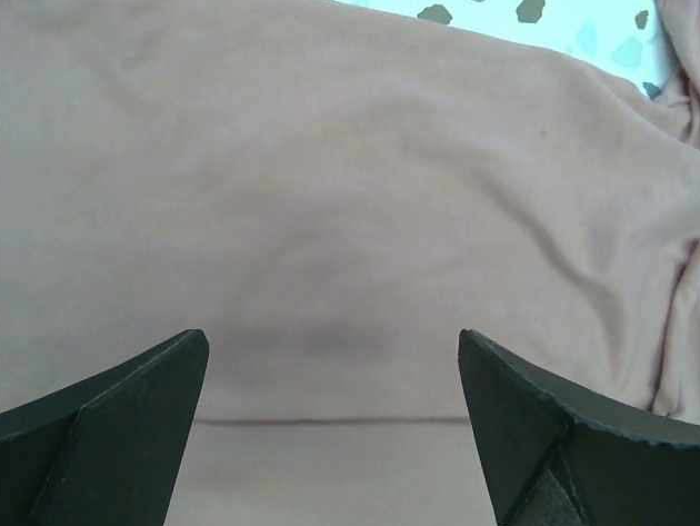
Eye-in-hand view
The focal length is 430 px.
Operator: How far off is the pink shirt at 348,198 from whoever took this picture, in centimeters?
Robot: Roughly 21.8 cm from the viewpoint.
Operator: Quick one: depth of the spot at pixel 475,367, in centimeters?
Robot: I'd estimate 12.8 cm.
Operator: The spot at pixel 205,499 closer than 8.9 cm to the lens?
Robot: No.
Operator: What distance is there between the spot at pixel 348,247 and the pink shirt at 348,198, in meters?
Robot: I'd say 0.024 m.
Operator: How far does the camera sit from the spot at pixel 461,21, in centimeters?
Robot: Estimated at 23.0 cm.
